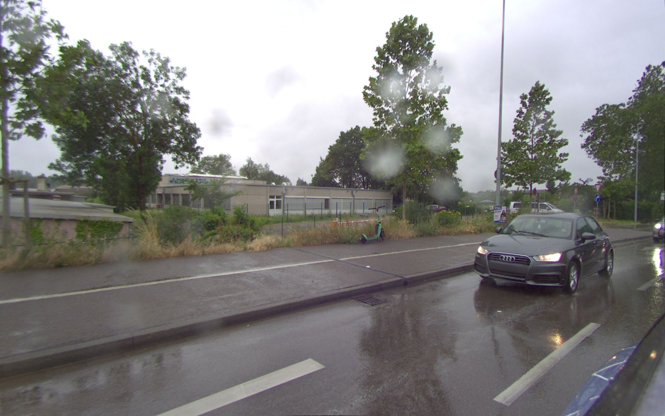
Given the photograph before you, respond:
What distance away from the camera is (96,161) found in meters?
25.3

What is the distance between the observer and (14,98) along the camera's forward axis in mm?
6794

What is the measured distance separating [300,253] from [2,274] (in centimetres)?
560

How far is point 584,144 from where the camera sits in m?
46.6

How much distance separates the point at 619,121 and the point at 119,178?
180 ft

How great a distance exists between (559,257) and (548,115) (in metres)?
18.8

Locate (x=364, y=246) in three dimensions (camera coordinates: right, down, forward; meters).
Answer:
(1.10, 1.22, 10.32)

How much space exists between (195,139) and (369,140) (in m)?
22.3

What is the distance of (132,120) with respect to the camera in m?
33.4

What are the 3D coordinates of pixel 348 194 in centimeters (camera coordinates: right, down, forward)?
(321, -140, 5363)

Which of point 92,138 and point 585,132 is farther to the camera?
point 585,132

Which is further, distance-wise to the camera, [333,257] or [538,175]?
[538,175]

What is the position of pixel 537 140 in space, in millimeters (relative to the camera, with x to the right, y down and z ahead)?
(13144, -3842, 21549)

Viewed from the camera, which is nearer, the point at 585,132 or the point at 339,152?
the point at 585,132

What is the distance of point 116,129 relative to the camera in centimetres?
2856

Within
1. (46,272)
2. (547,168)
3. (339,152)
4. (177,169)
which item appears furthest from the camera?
(339,152)

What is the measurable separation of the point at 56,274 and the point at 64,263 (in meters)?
0.71

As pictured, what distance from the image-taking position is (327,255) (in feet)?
28.4

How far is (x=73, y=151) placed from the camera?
84.5ft

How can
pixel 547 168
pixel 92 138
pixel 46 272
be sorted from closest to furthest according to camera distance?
pixel 46 272, pixel 547 168, pixel 92 138

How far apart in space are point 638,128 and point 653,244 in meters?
34.9

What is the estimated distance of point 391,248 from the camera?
33.1ft

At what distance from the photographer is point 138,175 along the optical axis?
28923 mm
